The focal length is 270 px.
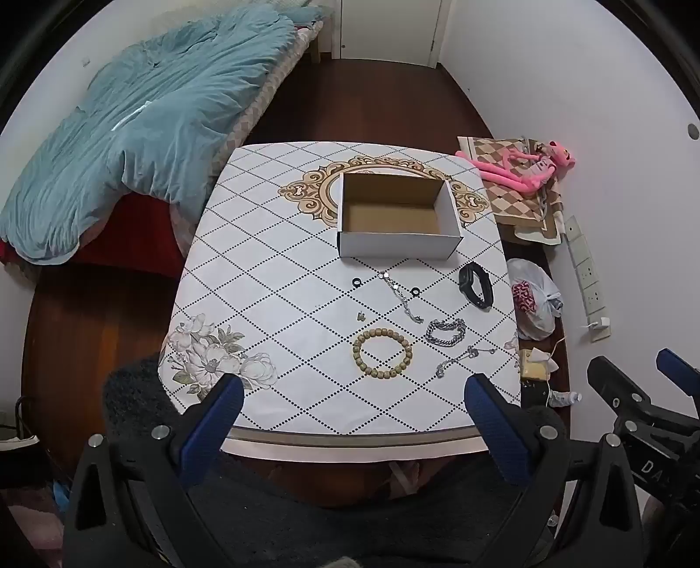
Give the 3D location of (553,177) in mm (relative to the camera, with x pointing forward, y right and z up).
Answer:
(737, 774, 461)

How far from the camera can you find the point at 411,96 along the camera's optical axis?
143.5cm

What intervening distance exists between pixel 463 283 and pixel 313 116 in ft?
4.59

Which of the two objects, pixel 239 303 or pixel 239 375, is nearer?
pixel 239 375

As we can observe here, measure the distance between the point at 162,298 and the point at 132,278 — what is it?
23.3 centimetres

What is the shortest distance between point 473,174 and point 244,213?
0.49 m

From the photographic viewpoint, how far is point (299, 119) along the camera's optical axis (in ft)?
4.14

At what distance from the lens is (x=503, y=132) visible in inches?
41.78

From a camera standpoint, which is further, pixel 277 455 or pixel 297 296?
pixel 297 296

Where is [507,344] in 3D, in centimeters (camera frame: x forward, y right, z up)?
(37.9, 25.2, -7.6)

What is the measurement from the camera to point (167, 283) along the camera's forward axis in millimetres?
868

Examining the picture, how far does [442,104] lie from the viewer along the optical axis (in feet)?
4.68

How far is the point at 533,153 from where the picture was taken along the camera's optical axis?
2.604ft

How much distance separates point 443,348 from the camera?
14.78 inches

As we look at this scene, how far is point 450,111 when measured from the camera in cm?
140.0

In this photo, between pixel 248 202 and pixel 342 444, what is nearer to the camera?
pixel 342 444

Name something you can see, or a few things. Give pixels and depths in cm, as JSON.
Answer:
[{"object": "cardboard box", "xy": [398, 219], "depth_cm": 45.2}, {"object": "table", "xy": [263, 271], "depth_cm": 40.8}]

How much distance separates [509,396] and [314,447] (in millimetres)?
304
